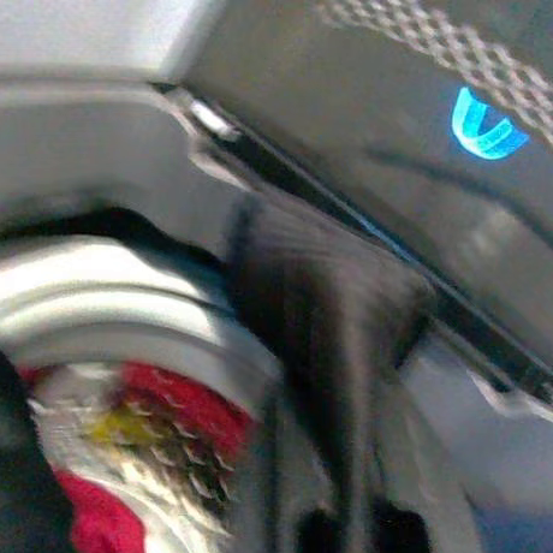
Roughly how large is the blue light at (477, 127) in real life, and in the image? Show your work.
Physical span ≈ 5.0 cm
Edges: (452, 109), (512, 152)
Span in the image = √((512 − 452)² + (152 − 109)²) = 74 px
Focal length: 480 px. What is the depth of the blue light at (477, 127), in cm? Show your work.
Distance = focal length × physical span / span in the image = 480 × 5.0 / 74 = 32.4 cm
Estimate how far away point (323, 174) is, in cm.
38.2
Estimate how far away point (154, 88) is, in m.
0.35
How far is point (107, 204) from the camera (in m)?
0.35
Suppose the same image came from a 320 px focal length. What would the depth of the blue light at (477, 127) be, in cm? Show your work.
Distance = focal length × physical span / span in the image = 320 × 5.0 / 74 = 21.6 cm
